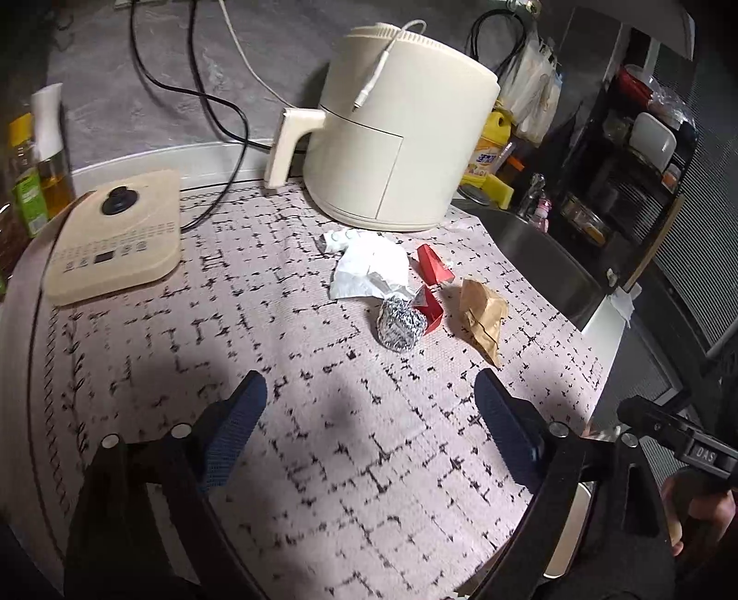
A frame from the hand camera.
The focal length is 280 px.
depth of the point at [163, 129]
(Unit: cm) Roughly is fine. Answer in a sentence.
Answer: It's about 28 cm away.
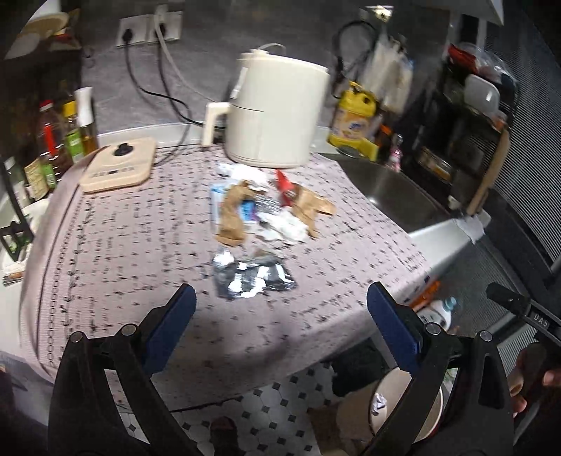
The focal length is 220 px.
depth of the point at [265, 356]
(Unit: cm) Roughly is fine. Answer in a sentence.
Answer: It's about 20 cm away.
